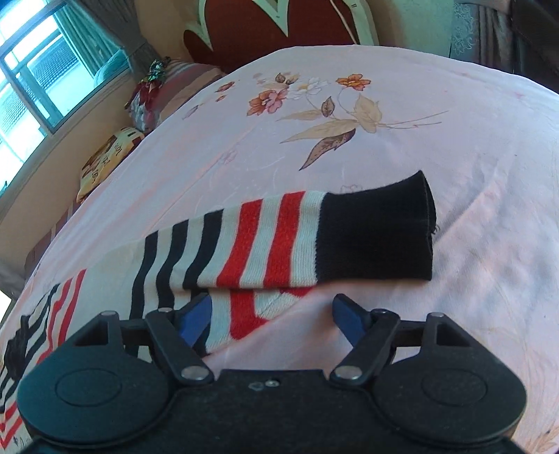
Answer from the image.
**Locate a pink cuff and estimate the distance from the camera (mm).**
not in the image

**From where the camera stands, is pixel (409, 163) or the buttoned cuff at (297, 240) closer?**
no buttoned cuff visible

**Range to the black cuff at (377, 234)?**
140 millimeters

